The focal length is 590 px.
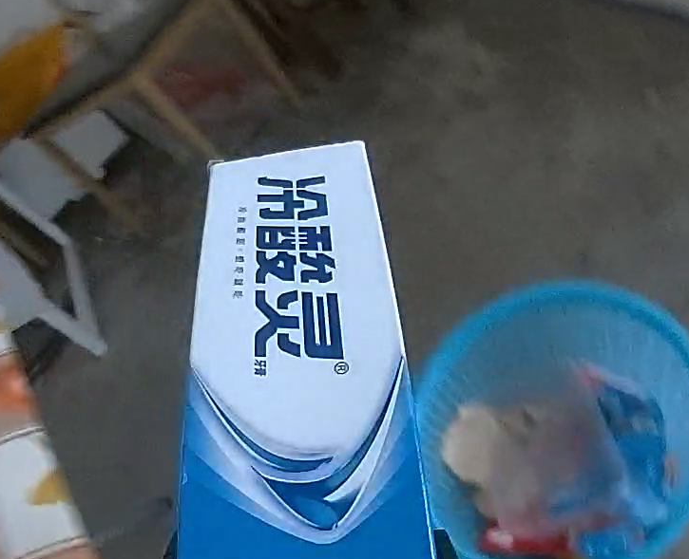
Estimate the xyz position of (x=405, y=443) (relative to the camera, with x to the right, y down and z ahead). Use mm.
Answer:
(11, 29, 99)

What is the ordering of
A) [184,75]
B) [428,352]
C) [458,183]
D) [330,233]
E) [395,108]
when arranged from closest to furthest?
[330,233], [428,352], [458,183], [395,108], [184,75]

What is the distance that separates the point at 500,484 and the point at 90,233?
137.7 cm

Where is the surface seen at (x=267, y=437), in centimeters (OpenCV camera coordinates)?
(-1.4, 2.8, 10.2)

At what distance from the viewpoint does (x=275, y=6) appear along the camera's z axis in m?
1.14

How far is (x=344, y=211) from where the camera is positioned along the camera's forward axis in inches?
5.63

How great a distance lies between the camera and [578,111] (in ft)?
2.81

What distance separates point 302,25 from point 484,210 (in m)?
0.65

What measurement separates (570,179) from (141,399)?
2.571ft

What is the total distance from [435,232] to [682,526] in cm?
58.7

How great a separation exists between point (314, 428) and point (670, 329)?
0.37 m

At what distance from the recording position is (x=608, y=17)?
969 mm

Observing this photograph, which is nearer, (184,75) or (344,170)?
(344,170)

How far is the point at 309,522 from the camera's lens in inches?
3.57

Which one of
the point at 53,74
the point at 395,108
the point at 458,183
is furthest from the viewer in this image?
the point at 53,74

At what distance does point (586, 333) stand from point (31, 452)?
40.2cm

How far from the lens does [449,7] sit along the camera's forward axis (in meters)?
1.26

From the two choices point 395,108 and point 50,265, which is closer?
point 395,108

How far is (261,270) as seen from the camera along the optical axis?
0.429ft

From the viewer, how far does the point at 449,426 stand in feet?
1.55

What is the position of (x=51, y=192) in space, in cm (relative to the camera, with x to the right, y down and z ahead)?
(-87.7, -30.4, 161.9)

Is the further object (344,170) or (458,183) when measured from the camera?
(458,183)

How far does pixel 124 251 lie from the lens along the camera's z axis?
131.7 centimetres
